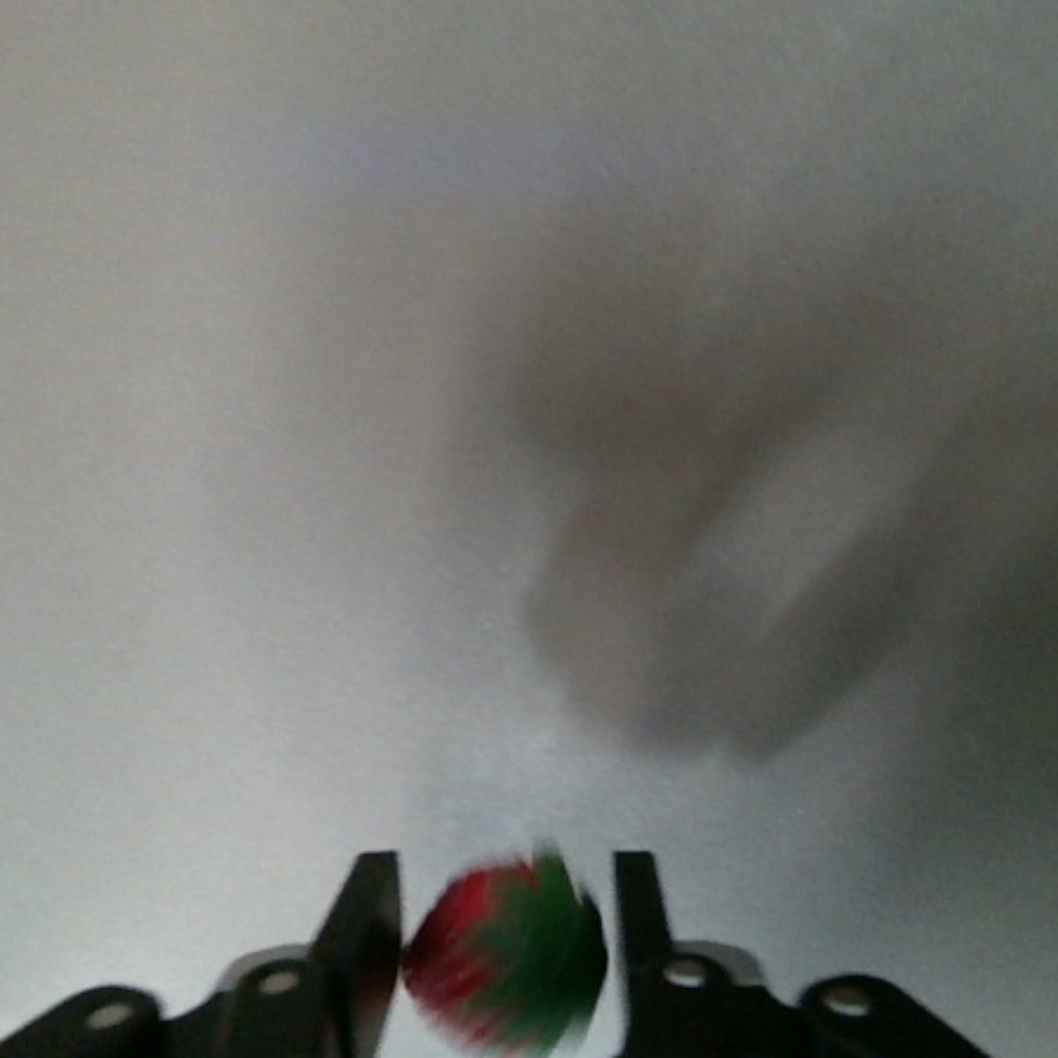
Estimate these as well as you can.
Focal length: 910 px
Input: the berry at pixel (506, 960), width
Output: about 32 mm
